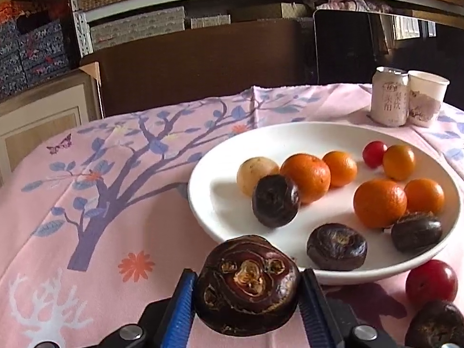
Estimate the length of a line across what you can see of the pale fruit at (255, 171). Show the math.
Actual size ≈ 3.9 cm
Endpoints: (238, 186), (270, 159)
Size in pixels = sqrt((270 - 238)^2 + (186 - 159)^2) = 42 px
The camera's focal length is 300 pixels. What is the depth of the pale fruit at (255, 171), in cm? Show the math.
Depth = focal length * actual size / size in pixels = 300 * 3.9 / 42 = 27.9 cm
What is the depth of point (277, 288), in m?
0.10
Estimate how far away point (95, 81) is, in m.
0.95
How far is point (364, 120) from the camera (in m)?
0.45
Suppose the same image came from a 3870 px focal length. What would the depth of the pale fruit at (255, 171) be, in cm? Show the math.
Depth = focal length * actual size / size in pixels = 3870 * 3.9 / 42 = 359.4 cm
